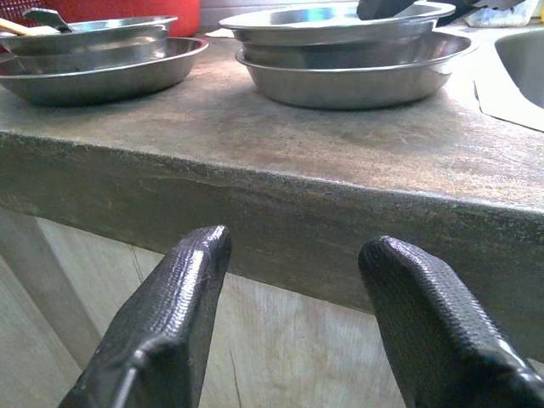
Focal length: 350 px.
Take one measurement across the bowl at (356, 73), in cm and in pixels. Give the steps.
Real span ≈ 13.0 cm
Endpoints: (255, 83), (455, 64)
Apparent span = √((455 − 255)² + (83 − 64)²) = 201 px
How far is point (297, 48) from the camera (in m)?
0.203
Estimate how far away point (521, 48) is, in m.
0.451
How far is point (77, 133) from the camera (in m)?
0.218
